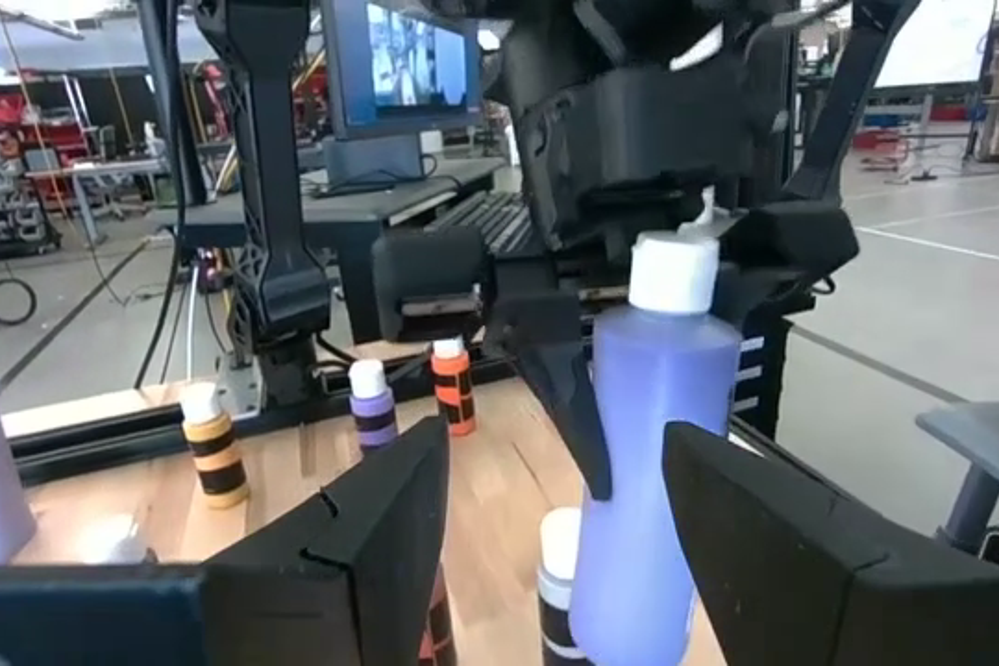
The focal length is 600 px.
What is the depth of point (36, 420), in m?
0.625
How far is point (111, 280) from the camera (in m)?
4.104
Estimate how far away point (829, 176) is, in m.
0.701
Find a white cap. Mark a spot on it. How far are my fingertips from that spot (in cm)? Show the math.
Where the fingertips would meet: pixel (558, 443), depth ~ 11.0 cm
White cap: pixel (676, 258), depth ~ 18.9 cm
Forward = object depth - fingertip depth = 18.9 - 11.0 = 7.9 cm
Right of the fingertips ~ 4.5 cm
Down from the fingertips ~ -4.4 cm
Distance = sqrt(forward**2 + right**2 + down**2) = sqrt(7.9**2 + 4.5**2 + (-4.4)**2) = 10.1 cm
